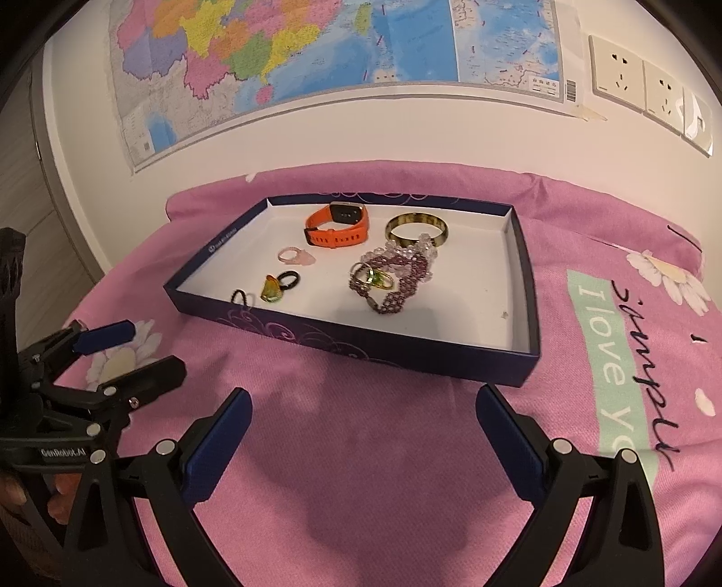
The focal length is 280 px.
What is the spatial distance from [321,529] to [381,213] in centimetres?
28.2

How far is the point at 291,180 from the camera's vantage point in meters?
0.38

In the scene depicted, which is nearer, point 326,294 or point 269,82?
point 326,294

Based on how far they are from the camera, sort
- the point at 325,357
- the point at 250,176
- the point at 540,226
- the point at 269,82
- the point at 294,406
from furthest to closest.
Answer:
1. the point at 250,176
2. the point at 269,82
3. the point at 540,226
4. the point at 325,357
5. the point at 294,406

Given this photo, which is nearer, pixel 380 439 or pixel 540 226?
pixel 380 439

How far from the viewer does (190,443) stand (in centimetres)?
6.6

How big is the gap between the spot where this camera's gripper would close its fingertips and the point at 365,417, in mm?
24

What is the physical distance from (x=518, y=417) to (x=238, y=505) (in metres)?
0.14

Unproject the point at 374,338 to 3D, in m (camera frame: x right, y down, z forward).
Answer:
(0.006, 0.014, 0.147)

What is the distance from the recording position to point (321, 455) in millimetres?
128

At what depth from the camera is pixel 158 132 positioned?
38.3cm

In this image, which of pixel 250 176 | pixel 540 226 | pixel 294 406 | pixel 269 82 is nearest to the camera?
pixel 294 406

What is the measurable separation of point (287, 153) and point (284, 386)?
366 mm

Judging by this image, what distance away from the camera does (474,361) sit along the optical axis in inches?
5.23

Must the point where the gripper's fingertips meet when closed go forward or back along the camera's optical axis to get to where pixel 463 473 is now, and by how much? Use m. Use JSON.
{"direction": "back", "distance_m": 0.018}

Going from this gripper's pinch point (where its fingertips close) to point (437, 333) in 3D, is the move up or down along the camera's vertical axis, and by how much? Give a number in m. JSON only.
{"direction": "up", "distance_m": 0.022}

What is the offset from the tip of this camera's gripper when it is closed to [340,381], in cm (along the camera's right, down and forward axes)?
(-1.4, 0.5, 3.1)

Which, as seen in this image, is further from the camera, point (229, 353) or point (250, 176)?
point (250, 176)

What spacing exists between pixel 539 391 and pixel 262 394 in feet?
0.55

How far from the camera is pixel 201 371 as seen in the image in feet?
0.58

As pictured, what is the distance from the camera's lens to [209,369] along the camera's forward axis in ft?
0.58

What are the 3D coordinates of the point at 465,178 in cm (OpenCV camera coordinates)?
(12.9, -16.7, 30.0)

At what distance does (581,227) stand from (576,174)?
0.07m

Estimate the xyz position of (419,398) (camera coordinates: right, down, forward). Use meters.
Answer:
(0.032, 0.048, 0.145)

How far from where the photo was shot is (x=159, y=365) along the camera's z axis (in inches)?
4.34

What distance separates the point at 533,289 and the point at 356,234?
0.536ft

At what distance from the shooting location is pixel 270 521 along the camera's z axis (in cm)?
10.2
